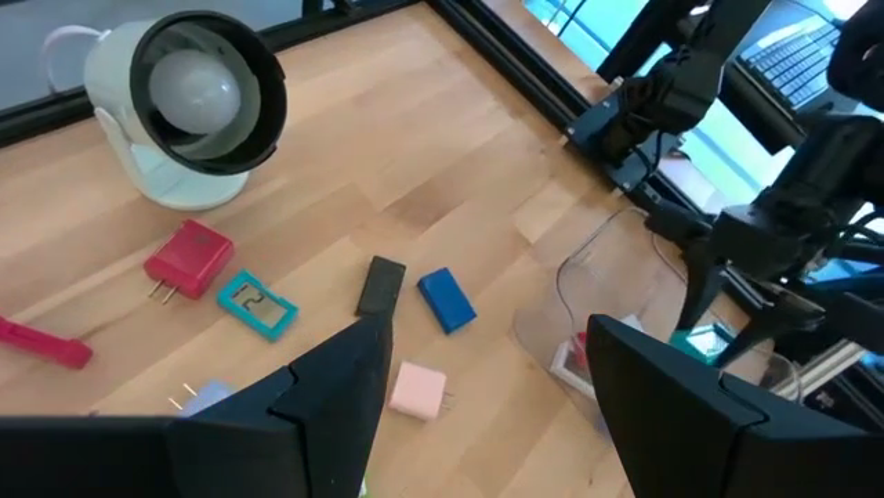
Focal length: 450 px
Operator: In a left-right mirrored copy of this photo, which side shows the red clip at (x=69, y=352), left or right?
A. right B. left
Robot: A. right
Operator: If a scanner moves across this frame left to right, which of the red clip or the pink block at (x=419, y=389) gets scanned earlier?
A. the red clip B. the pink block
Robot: A. the red clip
